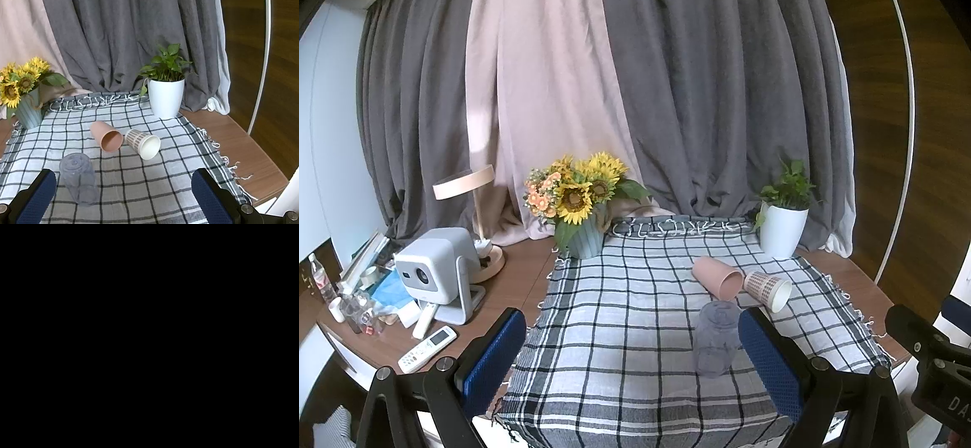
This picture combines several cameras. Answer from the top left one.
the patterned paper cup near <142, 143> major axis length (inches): 4.1
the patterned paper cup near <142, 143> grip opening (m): 0.062
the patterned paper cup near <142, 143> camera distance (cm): 49.2
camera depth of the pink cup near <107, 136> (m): 0.577
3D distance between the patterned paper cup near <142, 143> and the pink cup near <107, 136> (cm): 13.5
